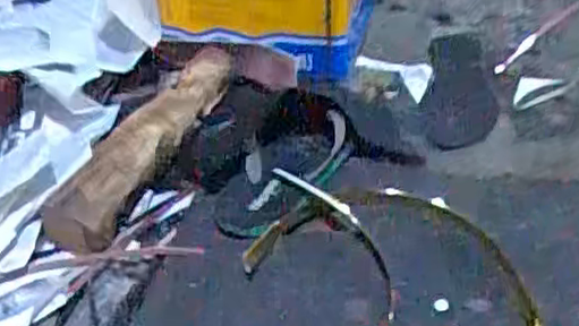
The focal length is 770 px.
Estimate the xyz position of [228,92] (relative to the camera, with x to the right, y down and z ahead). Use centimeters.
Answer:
(-7.0, -8.1, 88.5)

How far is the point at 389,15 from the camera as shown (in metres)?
1.110

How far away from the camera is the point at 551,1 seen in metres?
1.084

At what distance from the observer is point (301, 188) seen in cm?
76.0

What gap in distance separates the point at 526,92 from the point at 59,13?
0.631m

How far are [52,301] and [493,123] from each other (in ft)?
1.603

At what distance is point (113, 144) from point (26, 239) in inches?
5.01

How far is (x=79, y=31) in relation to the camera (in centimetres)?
105.3

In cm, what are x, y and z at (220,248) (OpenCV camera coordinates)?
(-6.6, 8.2, 73.8)

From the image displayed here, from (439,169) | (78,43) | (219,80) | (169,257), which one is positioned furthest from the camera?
(78,43)

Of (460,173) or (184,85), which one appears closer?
(460,173)

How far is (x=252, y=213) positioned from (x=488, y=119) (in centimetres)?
29.1

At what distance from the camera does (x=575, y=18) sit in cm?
102.2

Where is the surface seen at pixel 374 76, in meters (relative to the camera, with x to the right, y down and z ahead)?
(0.103, -0.105, 0.928)

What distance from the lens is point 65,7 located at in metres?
1.066

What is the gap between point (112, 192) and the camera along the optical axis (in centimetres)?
76.2

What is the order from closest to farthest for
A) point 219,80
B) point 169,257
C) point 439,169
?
point 169,257 < point 439,169 < point 219,80

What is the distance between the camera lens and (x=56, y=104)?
2.846ft

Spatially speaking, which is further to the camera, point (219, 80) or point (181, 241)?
point (219, 80)

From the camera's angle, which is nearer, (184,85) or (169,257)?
(169,257)

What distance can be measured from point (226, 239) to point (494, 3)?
0.573 m

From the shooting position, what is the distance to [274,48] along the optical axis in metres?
0.894

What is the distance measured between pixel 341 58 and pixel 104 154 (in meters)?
0.351
